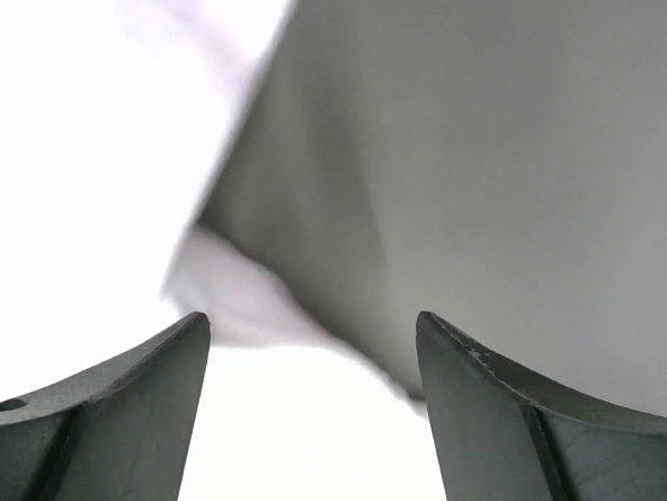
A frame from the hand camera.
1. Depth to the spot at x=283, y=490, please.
22.0 centimeters
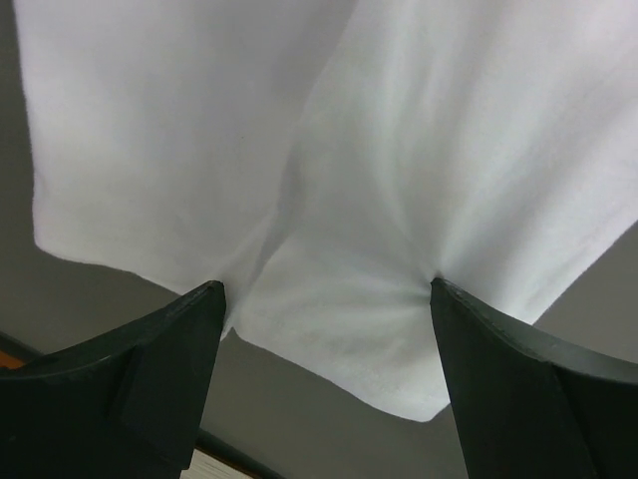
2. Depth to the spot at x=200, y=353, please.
12.2 centimeters
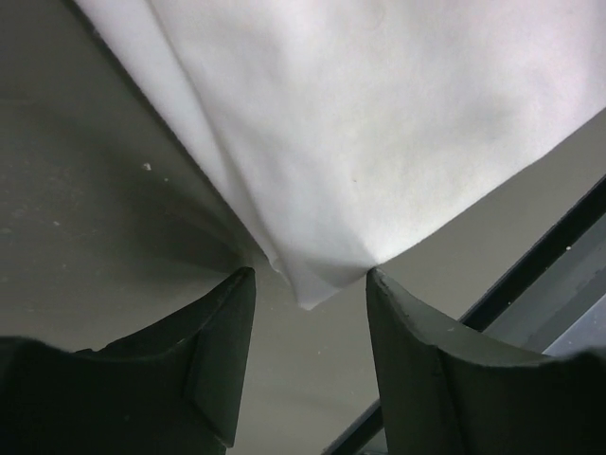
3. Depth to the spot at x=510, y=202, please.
21.1 centimeters
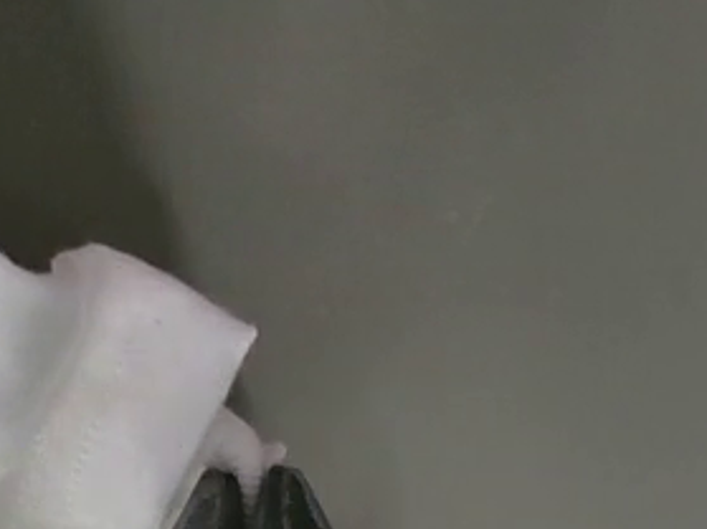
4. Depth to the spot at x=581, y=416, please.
17.4 centimeters
